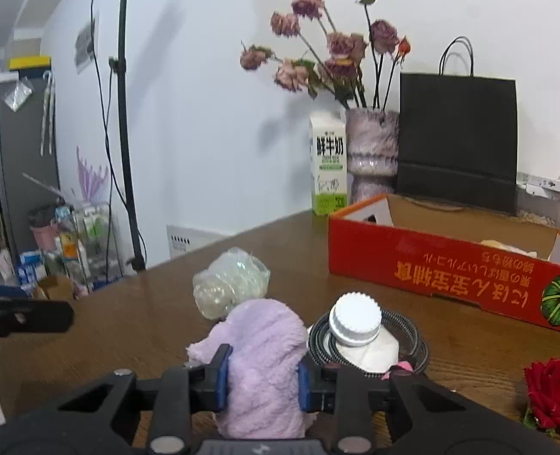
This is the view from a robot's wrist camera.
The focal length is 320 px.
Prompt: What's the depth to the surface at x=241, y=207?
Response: 107.8 cm

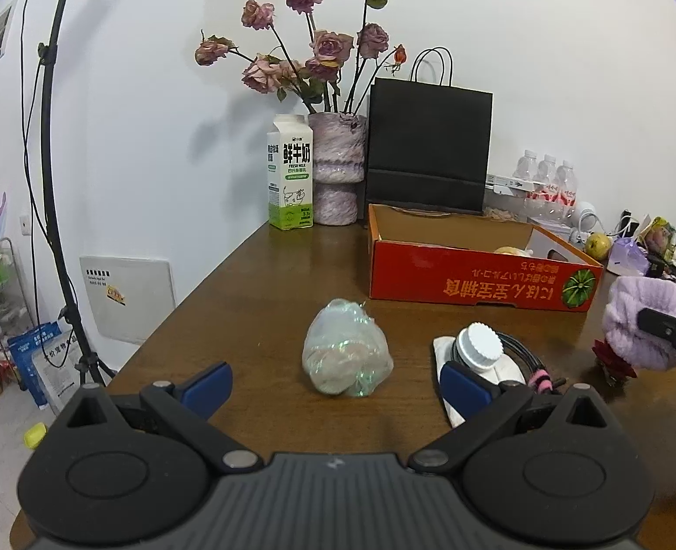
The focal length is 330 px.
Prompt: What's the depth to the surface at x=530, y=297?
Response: 36.4 cm

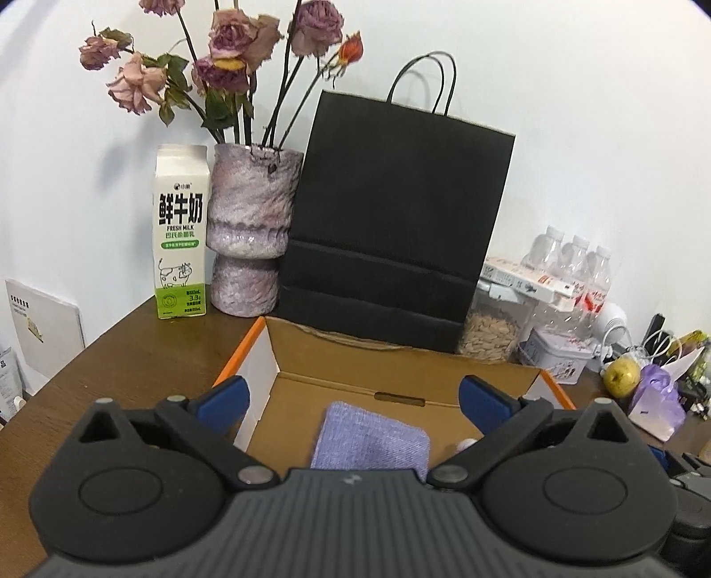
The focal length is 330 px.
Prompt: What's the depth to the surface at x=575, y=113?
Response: 41.7 cm

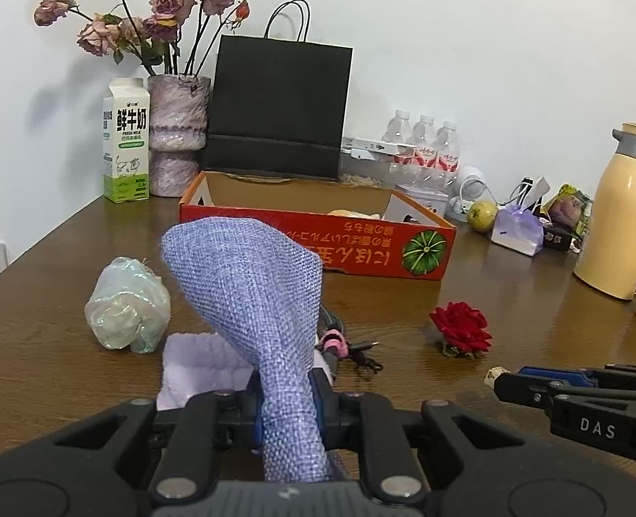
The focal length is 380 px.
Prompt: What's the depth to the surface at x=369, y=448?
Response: 7.2 cm

